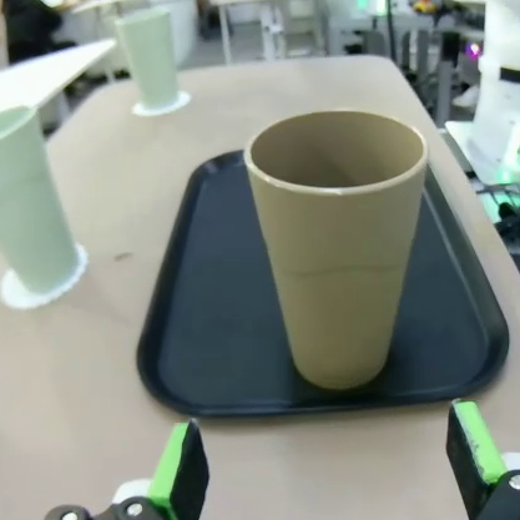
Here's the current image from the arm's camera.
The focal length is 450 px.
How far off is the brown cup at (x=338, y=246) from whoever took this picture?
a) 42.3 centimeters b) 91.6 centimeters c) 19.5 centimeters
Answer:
c) 19.5 centimeters
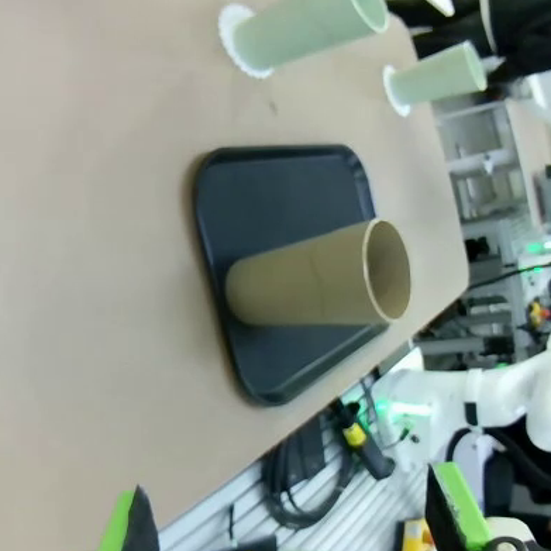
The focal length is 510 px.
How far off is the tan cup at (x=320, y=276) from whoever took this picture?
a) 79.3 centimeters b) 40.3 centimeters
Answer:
b) 40.3 centimeters
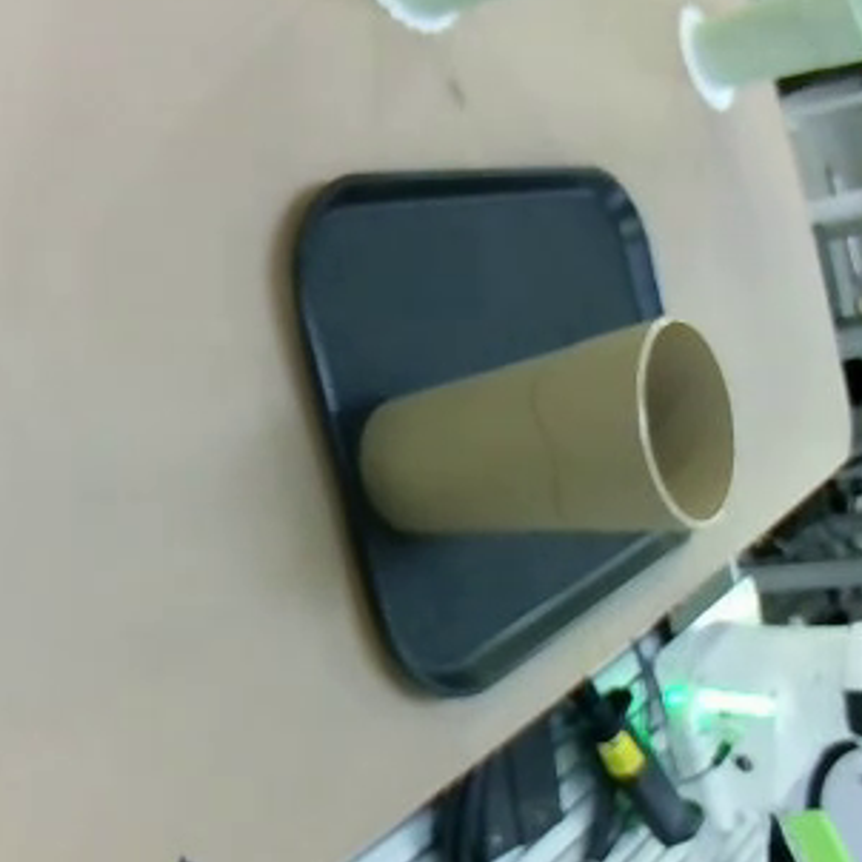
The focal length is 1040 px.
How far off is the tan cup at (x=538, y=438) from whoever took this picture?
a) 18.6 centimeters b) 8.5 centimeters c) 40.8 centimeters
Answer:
c) 40.8 centimeters
